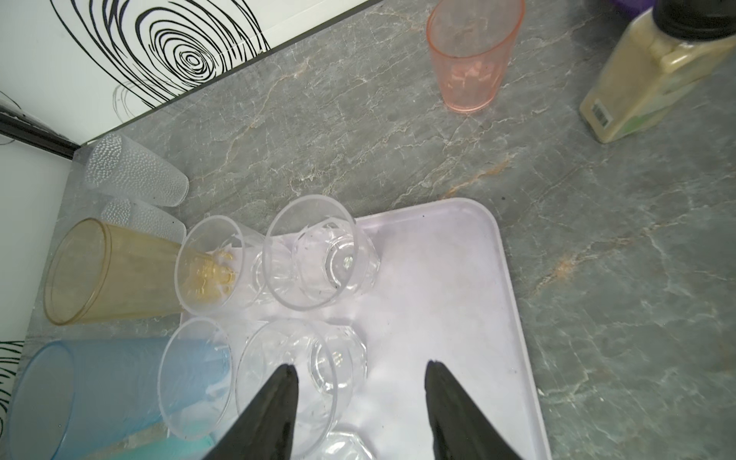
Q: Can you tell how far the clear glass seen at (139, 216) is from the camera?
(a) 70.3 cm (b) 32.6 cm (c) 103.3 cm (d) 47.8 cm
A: (b) 32.6 cm
